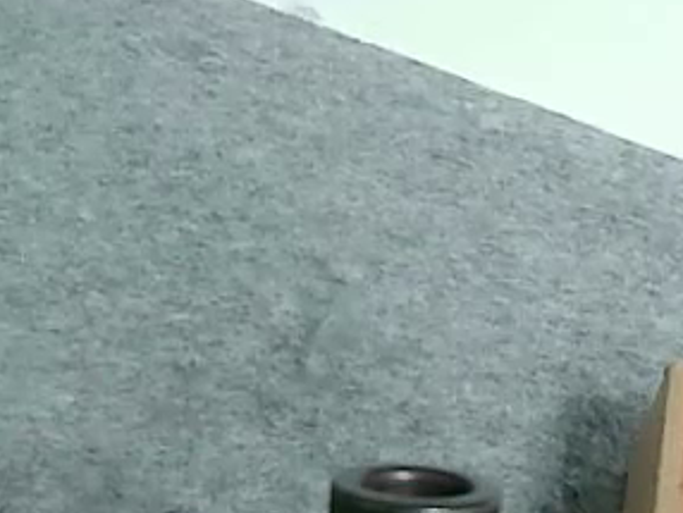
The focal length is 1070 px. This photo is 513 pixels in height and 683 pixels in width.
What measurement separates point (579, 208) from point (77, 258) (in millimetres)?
181

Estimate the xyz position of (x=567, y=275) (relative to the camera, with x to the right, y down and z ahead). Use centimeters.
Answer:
(7.7, 0.6, 36.1)

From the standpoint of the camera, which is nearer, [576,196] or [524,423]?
[524,423]

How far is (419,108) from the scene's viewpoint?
17.17 inches

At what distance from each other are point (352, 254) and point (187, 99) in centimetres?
10.1

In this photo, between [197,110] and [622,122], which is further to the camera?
[622,122]

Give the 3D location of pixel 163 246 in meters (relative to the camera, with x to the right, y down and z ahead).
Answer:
(-0.053, -0.002, 0.335)

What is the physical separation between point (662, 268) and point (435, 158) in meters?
0.095

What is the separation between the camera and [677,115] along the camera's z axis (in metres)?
0.441

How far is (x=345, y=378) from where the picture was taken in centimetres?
30.0

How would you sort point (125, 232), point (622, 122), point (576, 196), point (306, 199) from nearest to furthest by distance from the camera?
point (125, 232) < point (306, 199) < point (576, 196) < point (622, 122)

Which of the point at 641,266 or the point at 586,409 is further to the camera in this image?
the point at 641,266

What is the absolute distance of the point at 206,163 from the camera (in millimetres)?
377

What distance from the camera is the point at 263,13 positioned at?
1.568ft

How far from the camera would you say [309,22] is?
1.578 ft

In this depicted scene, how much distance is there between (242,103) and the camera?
0.414 meters

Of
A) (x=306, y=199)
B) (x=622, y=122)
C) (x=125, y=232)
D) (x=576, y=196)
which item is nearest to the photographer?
(x=125, y=232)

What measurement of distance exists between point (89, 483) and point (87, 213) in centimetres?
11.0

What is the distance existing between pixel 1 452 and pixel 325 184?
6.19 inches

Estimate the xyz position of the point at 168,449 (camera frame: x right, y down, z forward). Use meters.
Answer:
(-0.042, 0.048, 0.268)

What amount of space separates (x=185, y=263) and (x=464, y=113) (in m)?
0.160

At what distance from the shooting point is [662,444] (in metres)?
0.241

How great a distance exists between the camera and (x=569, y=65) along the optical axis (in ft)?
1.472
